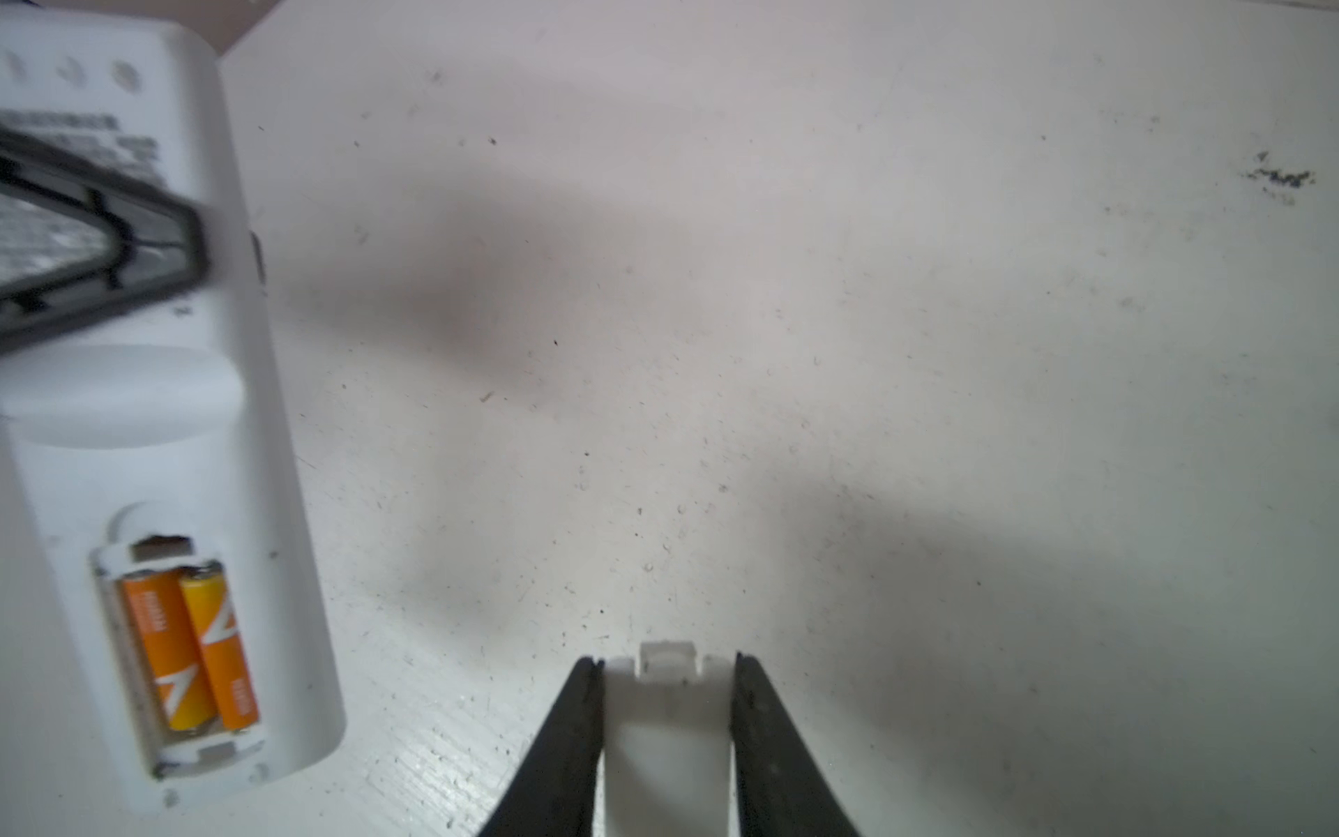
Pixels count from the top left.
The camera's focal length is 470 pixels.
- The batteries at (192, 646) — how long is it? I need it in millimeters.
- 41 millimeters
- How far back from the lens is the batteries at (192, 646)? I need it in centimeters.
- 12.1 centimeters
